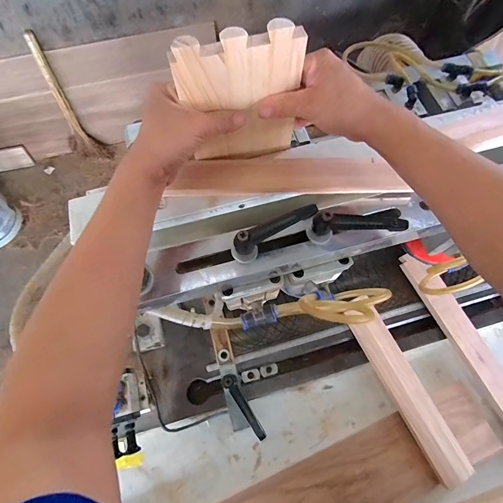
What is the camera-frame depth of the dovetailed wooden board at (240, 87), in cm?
31.7
